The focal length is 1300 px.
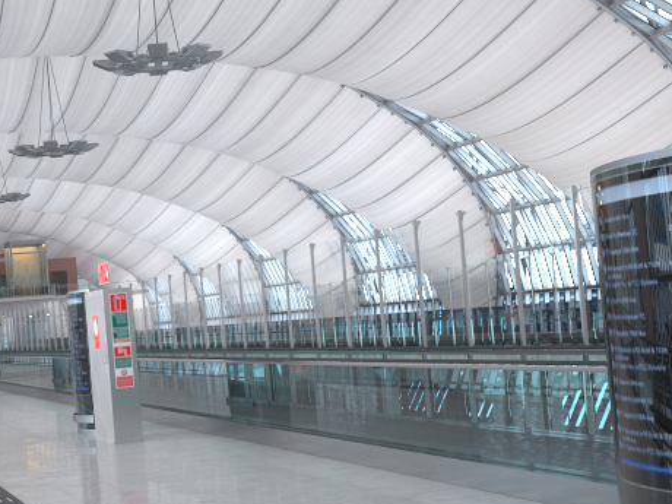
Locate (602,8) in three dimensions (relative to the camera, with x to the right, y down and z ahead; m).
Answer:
(9.29, -8.57, 47.40)

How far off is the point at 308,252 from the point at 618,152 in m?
38.3

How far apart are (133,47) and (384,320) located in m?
36.5

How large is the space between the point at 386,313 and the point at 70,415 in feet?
26.1

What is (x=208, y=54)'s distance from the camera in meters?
39.4

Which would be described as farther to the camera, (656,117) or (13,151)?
(13,151)

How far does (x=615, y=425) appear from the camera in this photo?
586 centimetres

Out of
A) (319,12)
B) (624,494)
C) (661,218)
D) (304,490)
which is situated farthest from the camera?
(319,12)

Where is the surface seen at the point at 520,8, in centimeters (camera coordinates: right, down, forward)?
(648, -865, 4744)

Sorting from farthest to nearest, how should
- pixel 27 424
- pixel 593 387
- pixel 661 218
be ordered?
pixel 27 424
pixel 593 387
pixel 661 218

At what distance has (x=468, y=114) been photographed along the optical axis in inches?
2107

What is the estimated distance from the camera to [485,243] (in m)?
12.3

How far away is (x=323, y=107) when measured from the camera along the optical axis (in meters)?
64.9

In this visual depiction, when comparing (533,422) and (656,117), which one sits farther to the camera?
(656,117)

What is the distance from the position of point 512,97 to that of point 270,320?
3508 cm

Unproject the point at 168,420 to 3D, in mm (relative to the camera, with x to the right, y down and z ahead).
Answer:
(-2213, 2230, 17009)

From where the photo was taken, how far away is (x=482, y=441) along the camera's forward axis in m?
9.44

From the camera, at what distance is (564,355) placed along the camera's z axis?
1072 cm

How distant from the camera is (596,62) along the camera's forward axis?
4952 cm

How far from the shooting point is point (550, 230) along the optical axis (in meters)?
11.3

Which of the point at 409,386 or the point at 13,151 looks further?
the point at 13,151

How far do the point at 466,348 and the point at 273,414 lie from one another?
241 cm

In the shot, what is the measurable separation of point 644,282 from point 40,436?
41.6 ft
